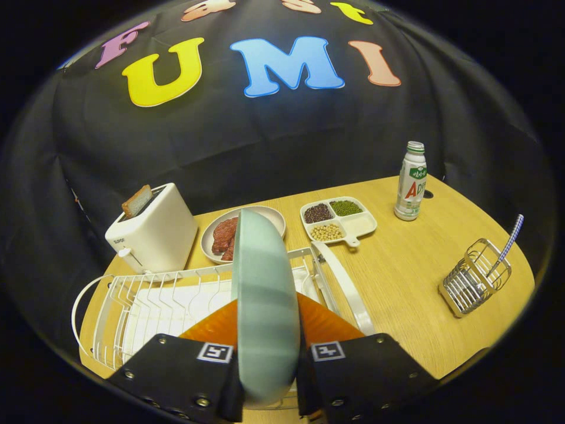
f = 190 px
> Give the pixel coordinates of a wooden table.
<410, 277>
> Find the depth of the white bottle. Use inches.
13.5 inches
